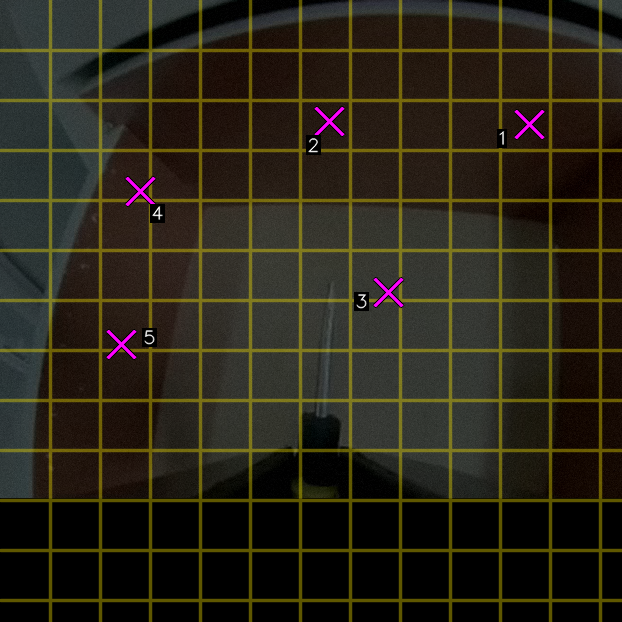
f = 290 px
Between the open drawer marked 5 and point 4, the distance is 4 in.
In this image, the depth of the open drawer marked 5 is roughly 6 in.
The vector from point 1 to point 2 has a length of 4 in.
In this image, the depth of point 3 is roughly 7 in.
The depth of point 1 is 5 in.
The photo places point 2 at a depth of 6 in.
